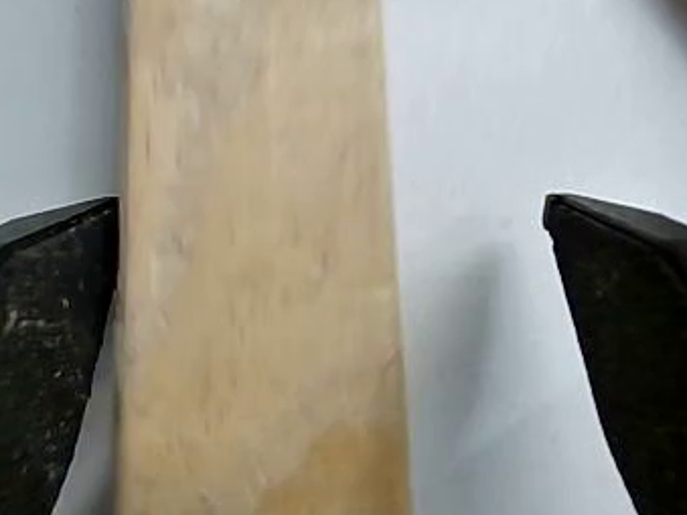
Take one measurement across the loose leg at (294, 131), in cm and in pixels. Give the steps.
Real size ≈ 3.6 cm
Edge pixels: (128, 131), (386, 131)
Size in pixels = 386 - 128 = 258 px
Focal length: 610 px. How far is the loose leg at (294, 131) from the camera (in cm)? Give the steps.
Distance from the camera = focal length · real size / size in pixels = 610 · 3.6 / 258 = 8.5 cm
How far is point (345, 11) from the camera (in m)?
0.09
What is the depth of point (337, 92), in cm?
8.7
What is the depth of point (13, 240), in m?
0.07
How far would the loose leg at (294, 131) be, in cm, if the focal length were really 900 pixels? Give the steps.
Distance from the camera = focal length · real size / size in pixels = 900 · 3.6 / 258 = 12.6 cm
